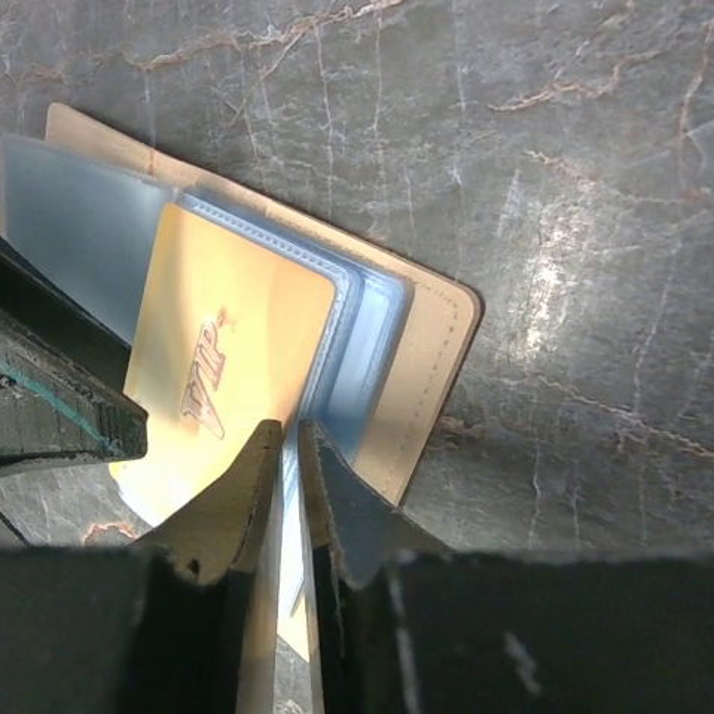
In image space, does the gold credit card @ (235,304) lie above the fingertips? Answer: Yes.
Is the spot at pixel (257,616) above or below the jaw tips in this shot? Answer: The spot at pixel (257,616) appears below the jaw tips in the shot.
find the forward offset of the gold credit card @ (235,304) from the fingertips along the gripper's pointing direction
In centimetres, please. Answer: About 2.8cm, forward only.
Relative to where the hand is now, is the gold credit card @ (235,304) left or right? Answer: Looks like left.
